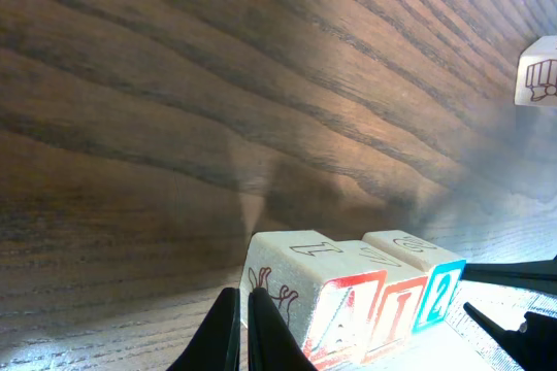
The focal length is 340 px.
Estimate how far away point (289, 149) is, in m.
0.104
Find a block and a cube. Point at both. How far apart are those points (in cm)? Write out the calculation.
Block: at (323, 283), depth ≈ 8.3 cm
Cube: at (543, 72), depth ≈ 17.5 cm
Difference across the image ≈ 16.2 cm
Depth difference = 17.5 − 8.3 = 9.2 cm
Total distance = √(difference across the image² + depth difference²) = √(16.2² + 9.2²) = 18.6 cm
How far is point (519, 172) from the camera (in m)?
0.236
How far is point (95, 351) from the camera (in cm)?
8.6
